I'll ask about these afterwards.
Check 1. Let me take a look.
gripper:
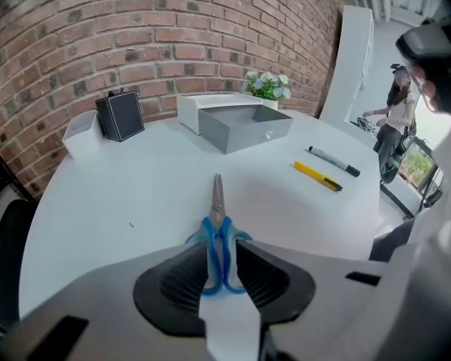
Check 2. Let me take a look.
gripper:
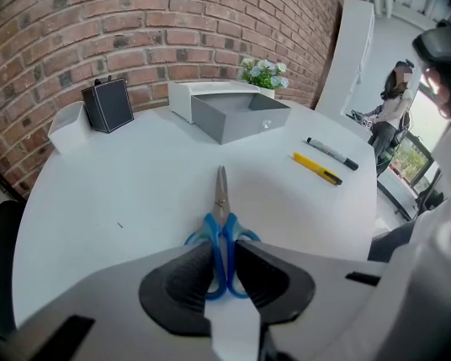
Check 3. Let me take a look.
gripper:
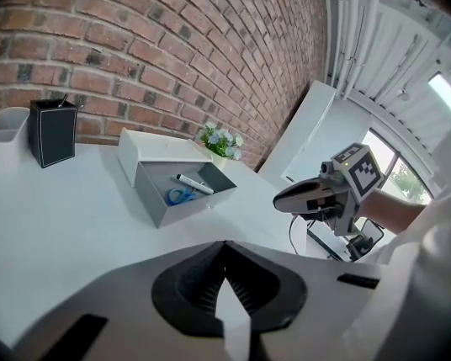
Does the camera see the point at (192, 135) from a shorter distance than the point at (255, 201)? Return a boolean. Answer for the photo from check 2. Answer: False
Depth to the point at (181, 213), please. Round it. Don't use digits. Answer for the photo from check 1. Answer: Fifteen centimetres.
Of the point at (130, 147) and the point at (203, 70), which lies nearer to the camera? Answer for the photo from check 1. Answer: The point at (130, 147).
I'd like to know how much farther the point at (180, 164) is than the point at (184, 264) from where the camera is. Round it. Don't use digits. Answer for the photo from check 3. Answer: Twenty-seven centimetres.
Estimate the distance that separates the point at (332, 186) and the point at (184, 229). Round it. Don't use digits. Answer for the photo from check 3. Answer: Twenty-eight centimetres.
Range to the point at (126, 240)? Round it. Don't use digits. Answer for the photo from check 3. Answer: Fifteen centimetres.
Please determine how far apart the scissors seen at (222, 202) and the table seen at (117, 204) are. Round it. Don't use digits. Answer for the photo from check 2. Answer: Thirteen centimetres.
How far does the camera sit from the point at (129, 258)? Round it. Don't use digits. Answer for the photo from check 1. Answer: Ten centimetres.
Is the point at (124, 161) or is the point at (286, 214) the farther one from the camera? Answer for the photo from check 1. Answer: The point at (124, 161).
